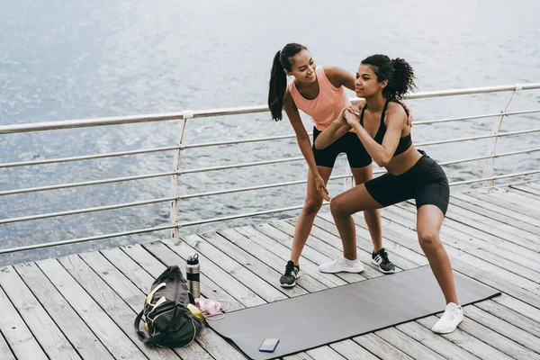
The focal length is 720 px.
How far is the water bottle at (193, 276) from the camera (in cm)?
427.3
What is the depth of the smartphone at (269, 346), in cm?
374.8
